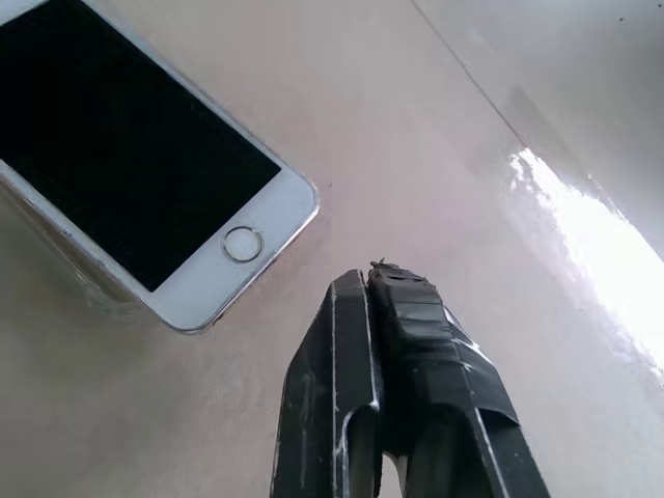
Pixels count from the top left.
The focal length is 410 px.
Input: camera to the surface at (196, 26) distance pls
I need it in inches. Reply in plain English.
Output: The distance from the camera to the surface at (196, 26) is 5.9 inches.
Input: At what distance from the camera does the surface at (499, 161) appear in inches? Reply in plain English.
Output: The distance from the camera to the surface at (499, 161) comes out to 6.8 inches.
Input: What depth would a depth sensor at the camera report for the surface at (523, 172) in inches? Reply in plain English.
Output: The z-distance from the camera to the surface at (523, 172) is 6.8 inches.
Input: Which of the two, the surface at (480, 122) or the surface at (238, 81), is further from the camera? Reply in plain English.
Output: Measured from the camera, the farther of the surface at (480, 122) and the surface at (238, 81) is the surface at (480, 122).
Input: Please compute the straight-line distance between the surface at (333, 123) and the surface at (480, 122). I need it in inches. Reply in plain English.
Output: The actual distance between the surface at (333, 123) and the surface at (480, 122) is close to 2.7 inches.
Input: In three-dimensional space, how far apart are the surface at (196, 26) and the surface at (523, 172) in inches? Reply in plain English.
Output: Straight-line distance, the surface at (196, 26) to the surface at (523, 172): 5.6 inches.
